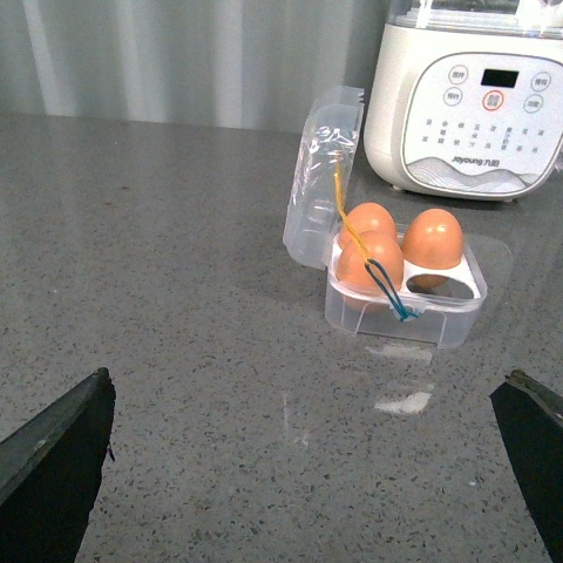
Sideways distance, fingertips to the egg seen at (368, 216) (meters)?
That's 0.066 m to the right.
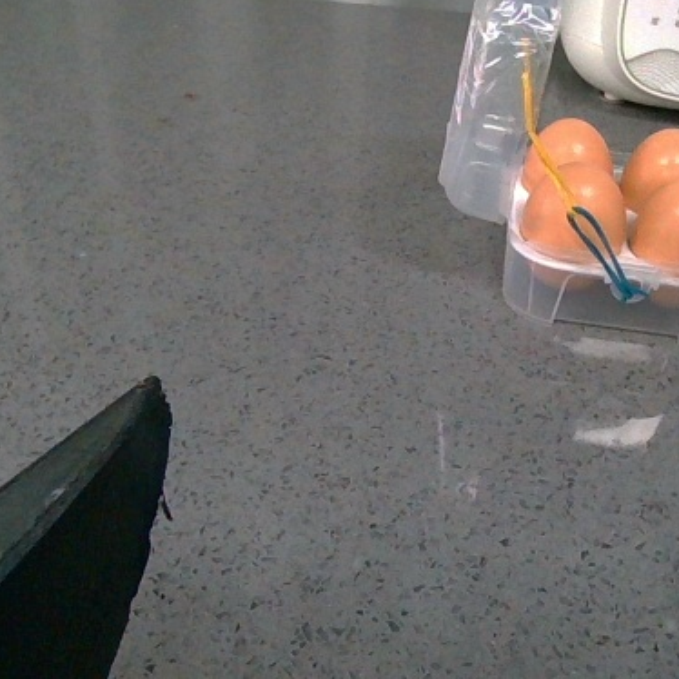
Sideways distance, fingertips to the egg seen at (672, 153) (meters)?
That's 0.113 m to the right.
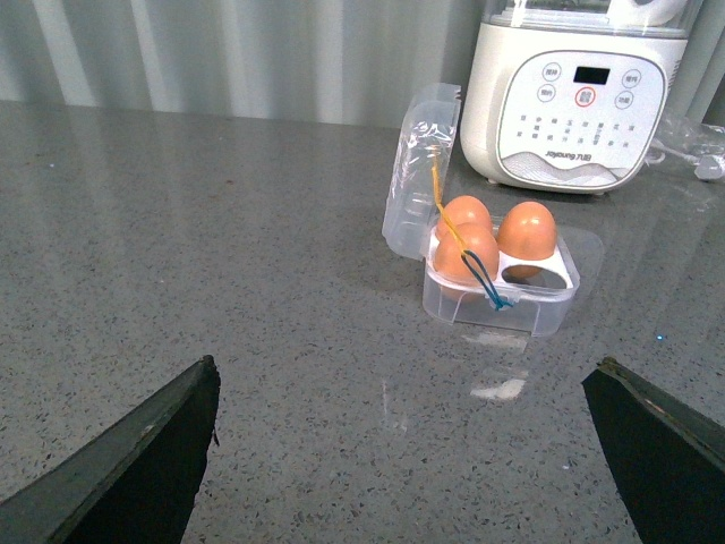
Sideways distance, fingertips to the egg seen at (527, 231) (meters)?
That's 0.107 m to the right.
